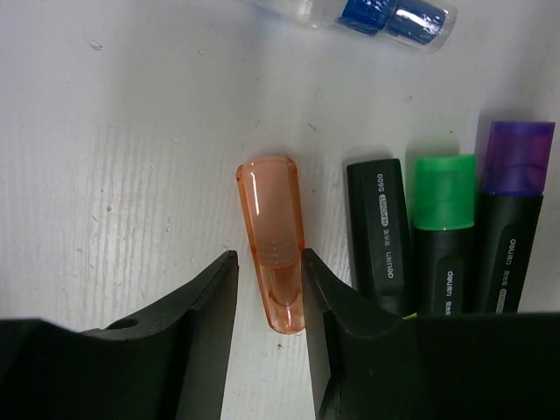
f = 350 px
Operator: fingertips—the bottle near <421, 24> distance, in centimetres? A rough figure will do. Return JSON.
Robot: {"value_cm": 11}
